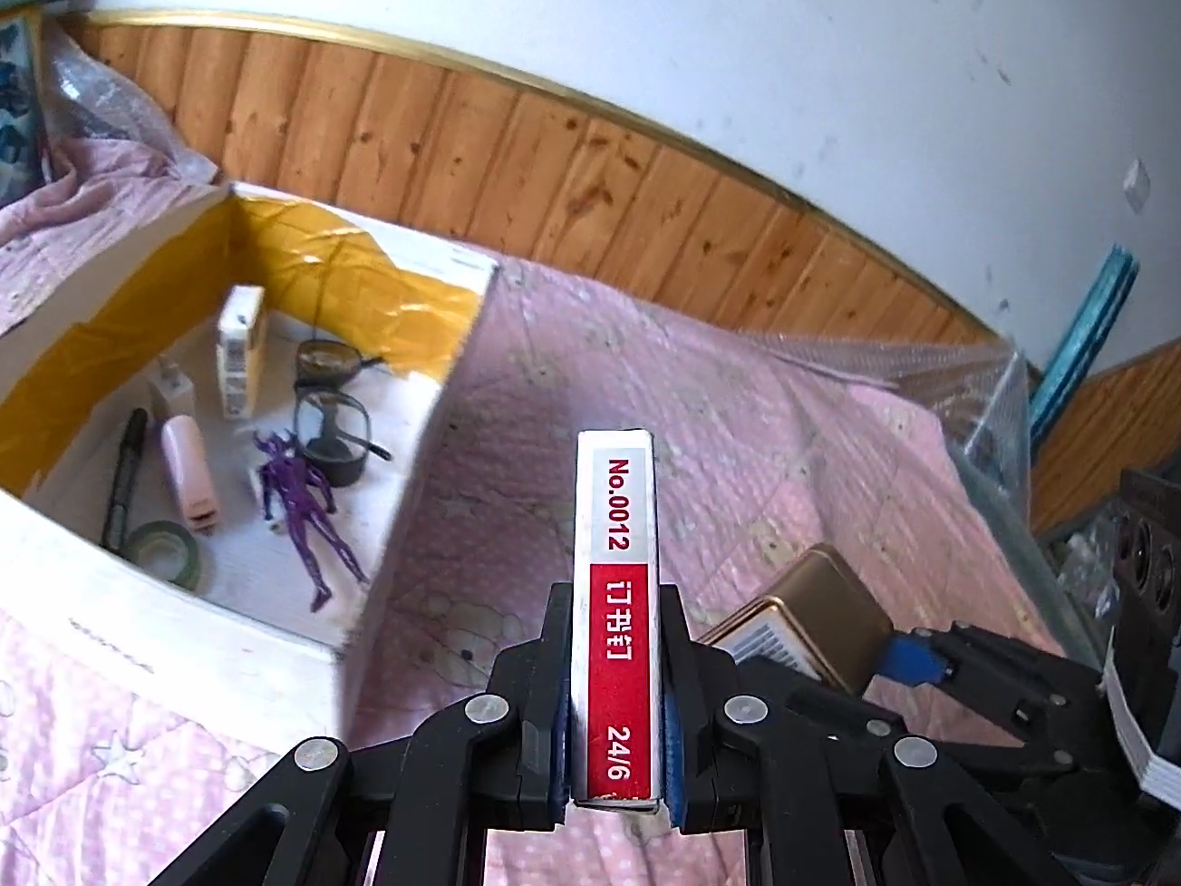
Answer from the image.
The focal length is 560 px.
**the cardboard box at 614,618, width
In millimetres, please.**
14

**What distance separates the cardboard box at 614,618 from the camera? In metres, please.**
0.090

